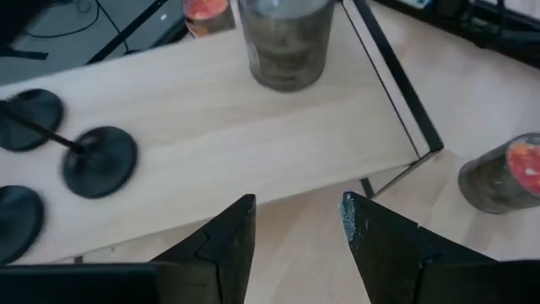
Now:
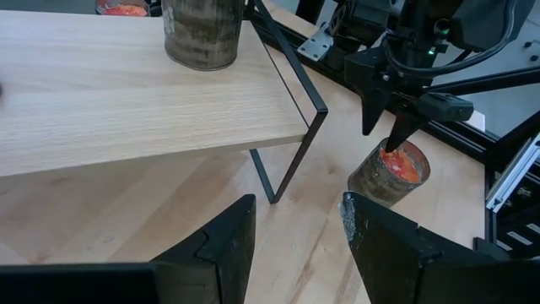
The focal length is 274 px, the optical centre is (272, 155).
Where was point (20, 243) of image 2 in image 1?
[168, 240]
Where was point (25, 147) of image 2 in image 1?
[164, 204]
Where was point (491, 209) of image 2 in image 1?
out of view
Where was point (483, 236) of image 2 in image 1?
out of view
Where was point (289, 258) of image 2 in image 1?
hidden
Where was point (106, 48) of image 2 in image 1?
[203, 82]
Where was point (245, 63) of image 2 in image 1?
[337, 72]
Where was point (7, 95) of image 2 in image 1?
[142, 152]
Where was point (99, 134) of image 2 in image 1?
[214, 185]
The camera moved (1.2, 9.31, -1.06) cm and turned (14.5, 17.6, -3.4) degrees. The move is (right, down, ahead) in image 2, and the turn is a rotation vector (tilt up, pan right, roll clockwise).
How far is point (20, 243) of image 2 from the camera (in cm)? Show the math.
Same point in image 1: (168, 240)
Lens distortion: small
With the camera's turn undone = (168, 240) rotated by (-14.5, -17.6, 3.4) degrees = (20, 342)
Parallax in y = 342 − 243 = 99 px
Pixels from centre = 342 − 155 = 187 px
Depth = (focal length × move down − pixels from centre × move ahead) / parallax = (274 × 9.31 − 187 × (-1.06)) / 99 = (2550.94 − (-198.22)) / 99 = 2749.16 / 99 = 27.8 cm
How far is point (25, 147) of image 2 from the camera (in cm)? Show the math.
Same point in image 1: (164, 204)
Lens distortion: small
With the camera's turn undone = (164, 204) rotated by (-14.5, -17.6, 3.4) degrees = (25, 289)
Parallax in y = 289 − 147 = 142 px
Pixels from centre = 289 − 155 = 134 px
Depth = (focal length × move down − pixels from centre × move ahead) / parallax = (274 × 9.31 − 134 × (-1.06)) / 142 = (2550.94 − (-142.04)) / 142 = 2692.98 / 142 = 19.0 cm
